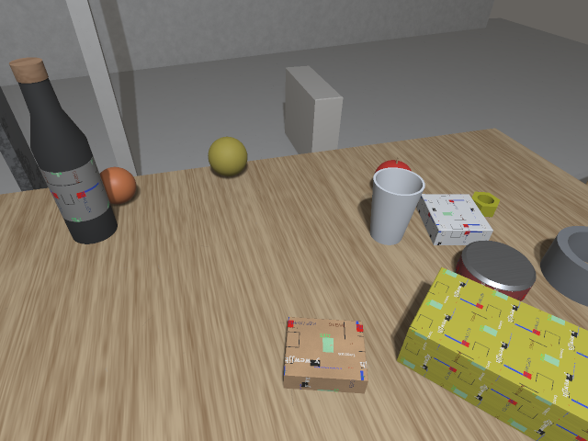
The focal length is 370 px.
In this image, the depth of the cup @ (392, 205) is roughly 19 inches.
Looking at the box @ (325, 356) and the can @ (497, 267), the camera sits closer to the box.
From the lens, the spot at (313, 292) is about 18 inches away.
Depth-wise, of the ball @ (227, 156) and the spot at (281, 268), the nearer is the spot at (281, 268).
